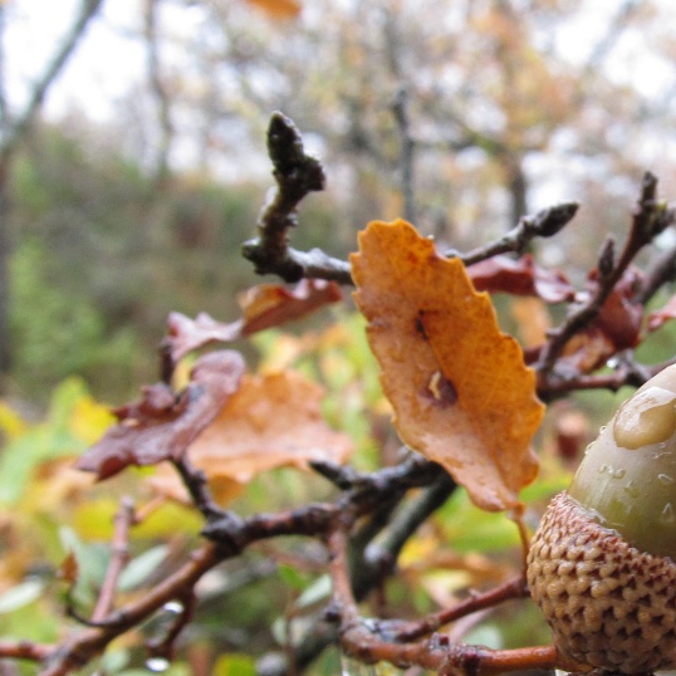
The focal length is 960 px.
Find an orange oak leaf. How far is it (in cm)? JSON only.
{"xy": [446, 363], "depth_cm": 7.0}
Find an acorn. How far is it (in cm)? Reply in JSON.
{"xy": [655, 530], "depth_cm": 6.4}
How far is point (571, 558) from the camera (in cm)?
6.5
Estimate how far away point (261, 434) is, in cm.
9.3
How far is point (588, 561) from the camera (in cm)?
6.4
